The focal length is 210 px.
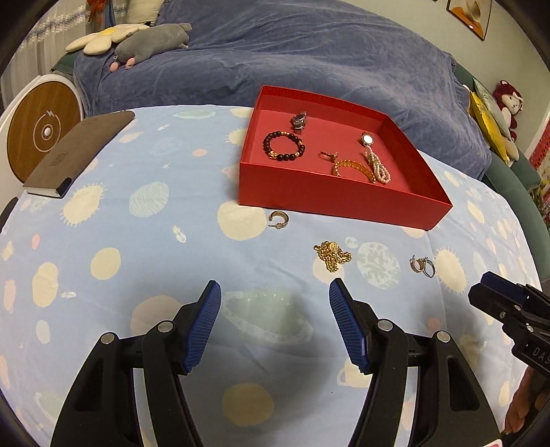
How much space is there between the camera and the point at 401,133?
284 millimetres

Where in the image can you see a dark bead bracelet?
[284,148]

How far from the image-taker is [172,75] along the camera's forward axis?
57.6cm

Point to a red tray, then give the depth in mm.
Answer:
(330, 206), 198 mm

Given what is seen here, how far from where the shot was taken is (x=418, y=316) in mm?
156

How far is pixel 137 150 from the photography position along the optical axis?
23.2 cm

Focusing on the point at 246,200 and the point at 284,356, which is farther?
the point at 246,200

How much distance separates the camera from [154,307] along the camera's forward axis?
0.133 metres

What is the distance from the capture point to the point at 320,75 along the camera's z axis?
2.036ft

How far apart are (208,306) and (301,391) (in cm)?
9.1

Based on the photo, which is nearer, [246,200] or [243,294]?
[243,294]

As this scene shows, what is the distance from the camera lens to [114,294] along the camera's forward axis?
12.9 centimetres

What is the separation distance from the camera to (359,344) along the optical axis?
0.070 m

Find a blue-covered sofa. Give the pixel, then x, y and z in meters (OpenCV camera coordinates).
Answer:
[293, 59], at (0.071, -0.726, 0.682)

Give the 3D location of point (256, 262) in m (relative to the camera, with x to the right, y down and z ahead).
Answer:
(-0.016, 0.025, 0.169)

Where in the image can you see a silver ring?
(422, 266)

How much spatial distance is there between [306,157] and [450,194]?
0.285 meters

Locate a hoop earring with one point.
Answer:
(277, 220)

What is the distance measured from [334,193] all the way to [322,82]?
2.224 feet

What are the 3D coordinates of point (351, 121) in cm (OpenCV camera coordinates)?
(13.9, -20.5, 34.2)

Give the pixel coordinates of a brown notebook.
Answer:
(79,151)

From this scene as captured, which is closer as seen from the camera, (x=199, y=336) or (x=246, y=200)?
(x=199, y=336)

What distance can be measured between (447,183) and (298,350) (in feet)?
1.365
